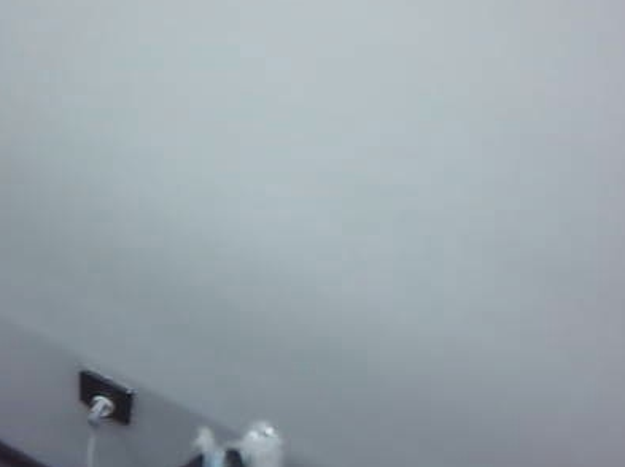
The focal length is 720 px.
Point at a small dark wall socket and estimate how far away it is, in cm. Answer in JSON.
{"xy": [94, 386], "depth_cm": 106.4}
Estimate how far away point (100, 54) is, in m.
0.753
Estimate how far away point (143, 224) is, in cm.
85.3
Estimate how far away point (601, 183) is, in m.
0.615
